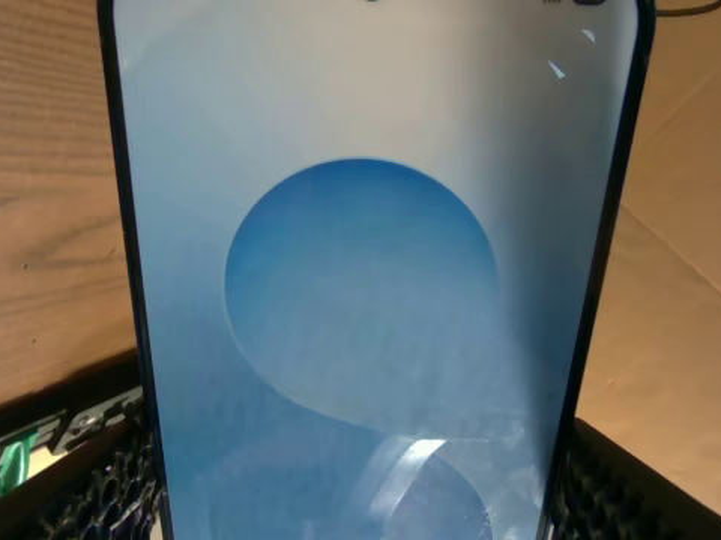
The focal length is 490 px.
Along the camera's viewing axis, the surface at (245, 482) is 8.7 cm out.
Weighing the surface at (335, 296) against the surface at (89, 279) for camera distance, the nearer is the surface at (335, 296).
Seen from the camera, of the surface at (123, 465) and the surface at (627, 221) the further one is the surface at (627, 221).
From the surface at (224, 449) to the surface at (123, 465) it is 1.6 cm.
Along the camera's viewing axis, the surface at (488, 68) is 6.6 cm out.
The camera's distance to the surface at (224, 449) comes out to 8.5 cm.
